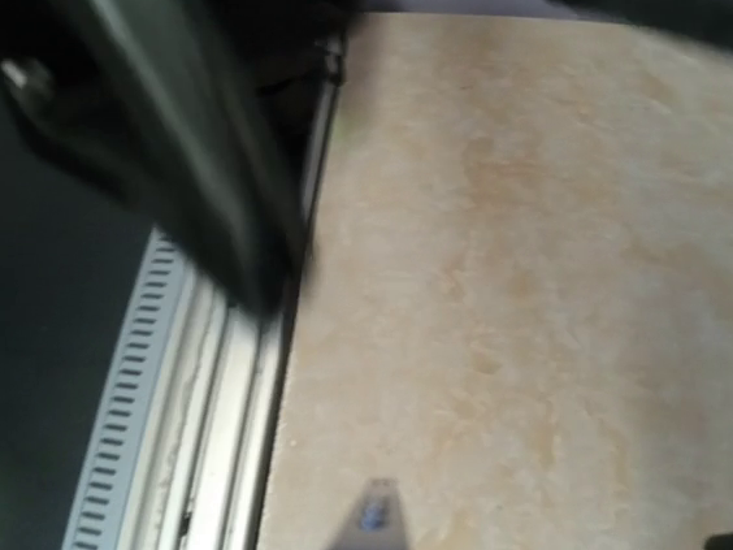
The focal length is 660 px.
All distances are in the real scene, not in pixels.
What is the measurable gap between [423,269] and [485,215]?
72 mm

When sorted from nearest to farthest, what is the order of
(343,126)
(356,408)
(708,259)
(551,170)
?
1. (356,408)
2. (708,259)
3. (551,170)
4. (343,126)

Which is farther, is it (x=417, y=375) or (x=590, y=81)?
(x=590, y=81)

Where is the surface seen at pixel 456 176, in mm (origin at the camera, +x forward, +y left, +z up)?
(553, -76, 83)

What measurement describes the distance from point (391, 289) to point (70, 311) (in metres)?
0.259

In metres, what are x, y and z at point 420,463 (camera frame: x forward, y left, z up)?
(0.434, -0.036, -0.126)

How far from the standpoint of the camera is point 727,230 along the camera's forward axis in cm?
50.7

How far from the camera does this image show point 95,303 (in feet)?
1.677

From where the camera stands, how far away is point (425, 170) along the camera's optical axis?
21.98 inches

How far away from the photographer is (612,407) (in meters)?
0.443

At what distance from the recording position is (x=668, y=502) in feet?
1.333

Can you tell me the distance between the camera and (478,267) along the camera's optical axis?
0.507 meters

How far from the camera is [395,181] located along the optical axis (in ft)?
1.818

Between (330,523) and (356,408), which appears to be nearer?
(330,523)

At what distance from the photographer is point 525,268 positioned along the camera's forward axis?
0.504 meters

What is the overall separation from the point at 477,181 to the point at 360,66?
0.583 feet

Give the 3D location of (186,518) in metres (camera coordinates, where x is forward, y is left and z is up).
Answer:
(0.426, 0.121, -0.164)

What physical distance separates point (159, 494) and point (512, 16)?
0.602m

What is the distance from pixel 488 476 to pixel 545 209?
0.732 ft

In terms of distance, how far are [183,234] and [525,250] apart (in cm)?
46.9

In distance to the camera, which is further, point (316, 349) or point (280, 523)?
point (316, 349)

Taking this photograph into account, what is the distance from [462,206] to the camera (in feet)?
1.763

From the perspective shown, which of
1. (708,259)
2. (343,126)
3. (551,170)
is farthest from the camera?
(343,126)
